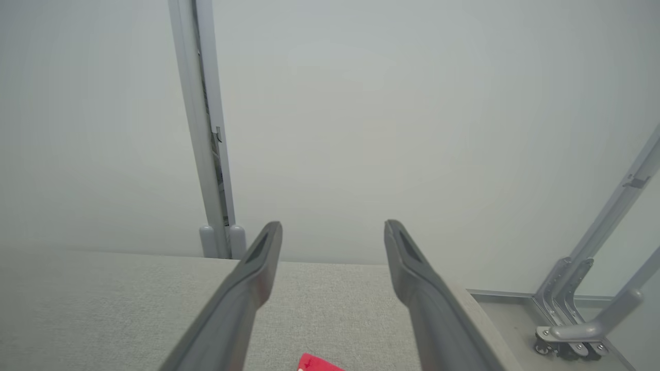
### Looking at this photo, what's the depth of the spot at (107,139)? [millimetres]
470 millimetres.

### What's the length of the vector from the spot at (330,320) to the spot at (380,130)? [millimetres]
327 millimetres.

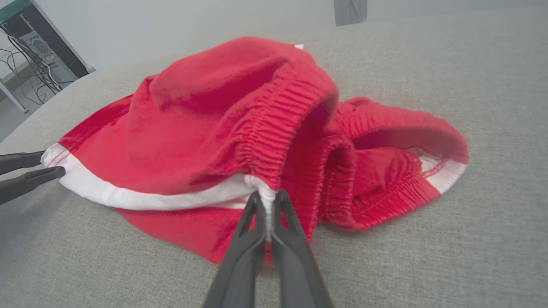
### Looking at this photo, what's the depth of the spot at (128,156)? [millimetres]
217 millimetres.

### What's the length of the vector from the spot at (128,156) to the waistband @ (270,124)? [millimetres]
174 millimetres.

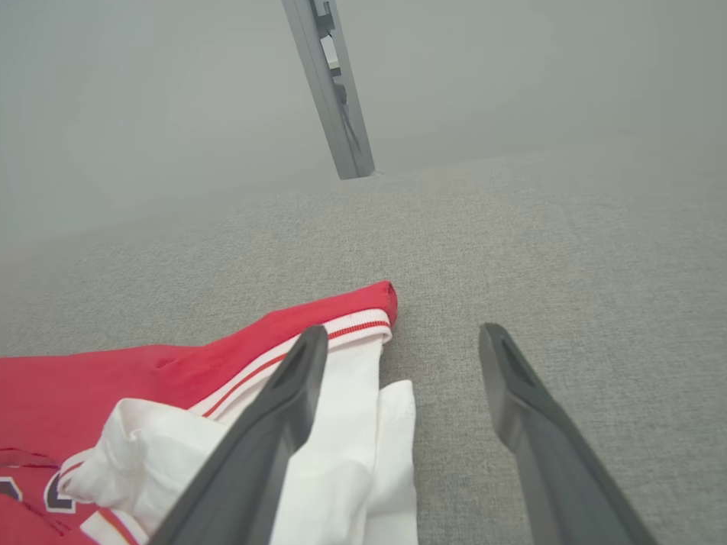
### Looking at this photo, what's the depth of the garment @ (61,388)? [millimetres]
222 millimetres.

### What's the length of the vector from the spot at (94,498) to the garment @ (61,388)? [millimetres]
100 millimetres.

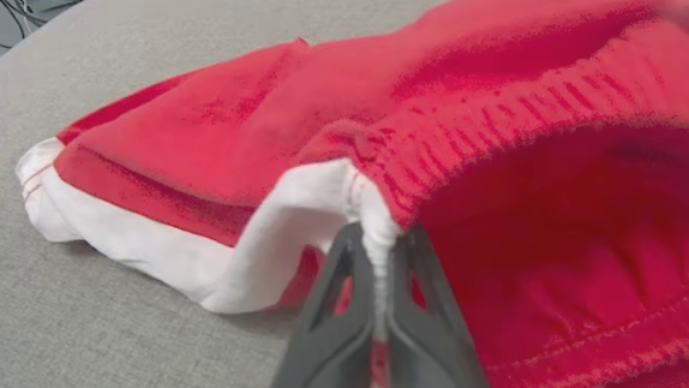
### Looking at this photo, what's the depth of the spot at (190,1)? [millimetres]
433 millimetres.

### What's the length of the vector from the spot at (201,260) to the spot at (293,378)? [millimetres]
125 millimetres.

